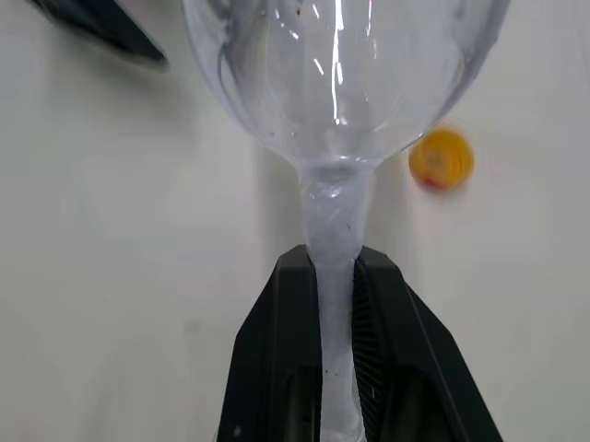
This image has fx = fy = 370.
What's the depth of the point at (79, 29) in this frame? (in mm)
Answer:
Close to 159 mm.
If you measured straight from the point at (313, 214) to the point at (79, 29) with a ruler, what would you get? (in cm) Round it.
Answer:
It's about 15 cm.
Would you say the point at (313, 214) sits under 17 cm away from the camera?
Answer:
yes
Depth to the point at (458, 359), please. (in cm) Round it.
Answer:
It's 6 cm away.
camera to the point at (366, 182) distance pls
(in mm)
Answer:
About 88 mm from the camera.
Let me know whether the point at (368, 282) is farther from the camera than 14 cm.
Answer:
no
